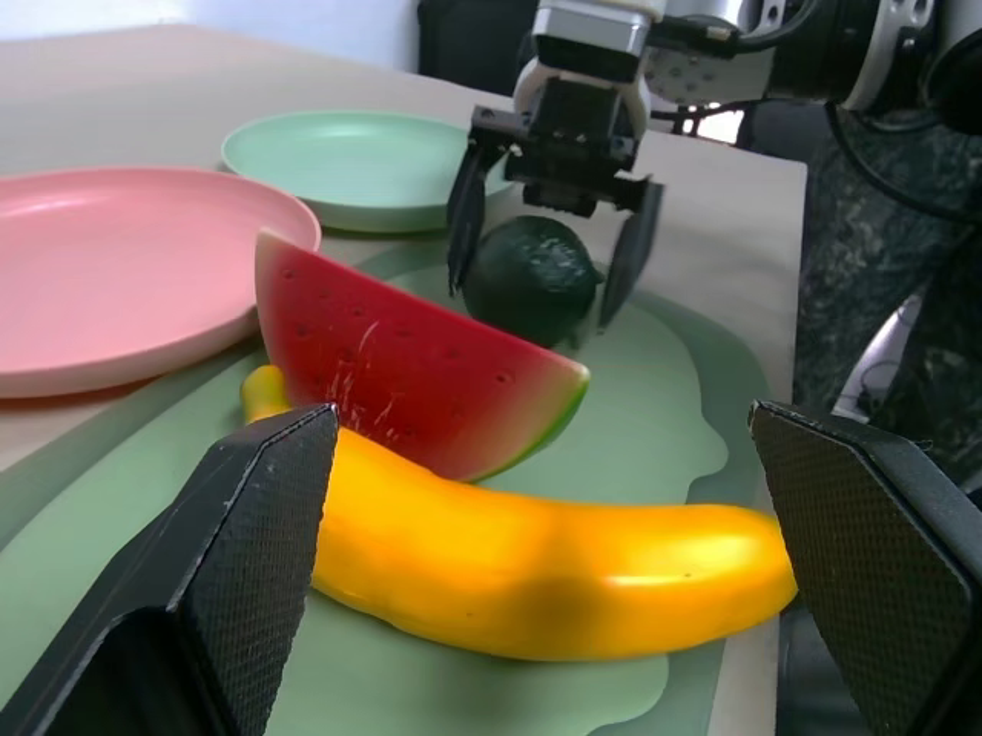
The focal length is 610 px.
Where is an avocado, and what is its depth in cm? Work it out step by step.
Location: (530, 284)
Edge pixels: (476, 253), (593, 301)
Size in pixels = √((593 − 476)² + (301 − 253)²) = 126 px
Real size ≈ 5.3 cm
Distance from the camera = focal length × real size / size in pixels = 610 × 5.3 / 126 = 25.7 cm
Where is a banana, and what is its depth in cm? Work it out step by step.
Location: (516, 575)
Edge pixels: (538, 659), (569, 502)
Size in pixels = √((569 − 538)² + (659 − 502)²) = 160 px
Real size ≈ 4.0 cm
Distance from the camera = focal length × real size / size in pixels = 610 × 4.0 / 160 = 15.2 cm
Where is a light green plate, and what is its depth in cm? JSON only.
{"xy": [660, 425], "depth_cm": 23.9}
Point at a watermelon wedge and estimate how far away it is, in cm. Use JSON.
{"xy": [427, 382], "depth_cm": 19.0}
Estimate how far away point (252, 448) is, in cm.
7.4
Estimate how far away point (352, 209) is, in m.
0.338
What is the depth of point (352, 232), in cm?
35.6
